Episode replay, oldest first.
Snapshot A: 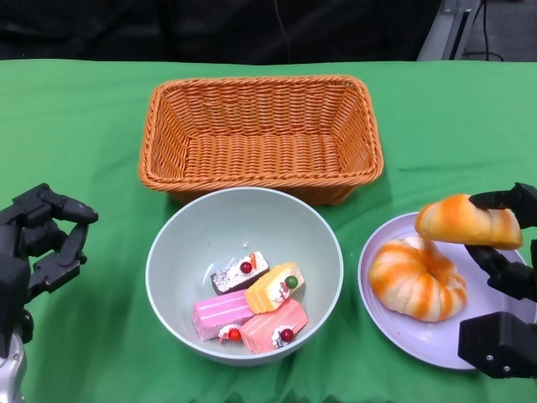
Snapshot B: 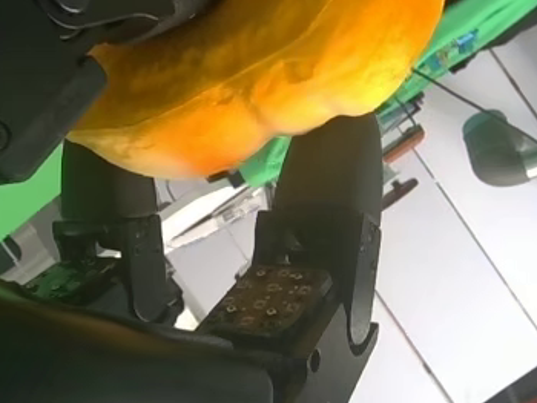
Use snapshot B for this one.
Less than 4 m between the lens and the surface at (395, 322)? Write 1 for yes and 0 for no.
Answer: 1
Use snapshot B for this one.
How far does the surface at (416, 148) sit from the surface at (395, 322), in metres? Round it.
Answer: 0.6
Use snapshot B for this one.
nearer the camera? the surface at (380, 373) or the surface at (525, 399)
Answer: surface at (380, 373)
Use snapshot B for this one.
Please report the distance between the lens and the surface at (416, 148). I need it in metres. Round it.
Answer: 1.9
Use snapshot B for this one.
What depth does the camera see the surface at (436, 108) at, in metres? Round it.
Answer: 1.8
